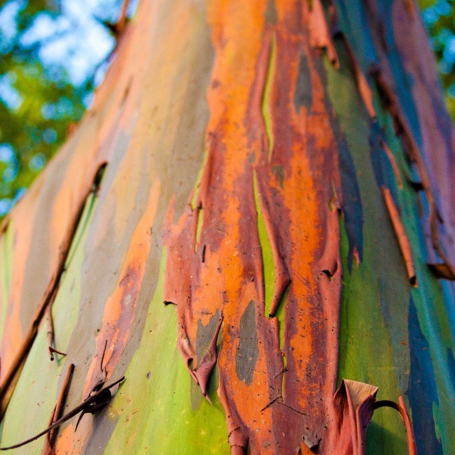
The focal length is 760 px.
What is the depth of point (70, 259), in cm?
125.5
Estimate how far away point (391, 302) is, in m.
1.06
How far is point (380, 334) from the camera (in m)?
1.02
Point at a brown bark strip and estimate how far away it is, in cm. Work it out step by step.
Position in the image: (400, 234)
Endpoints: (384, 186), (416, 286)
Size in pixels = √((416 - 384)² + (286 - 186)²) = 105 px
Real size ≈ 16.0 cm
Distance = focal length · real size / size in pixels = 760 · 16.0 / 105 = 115.8 cm
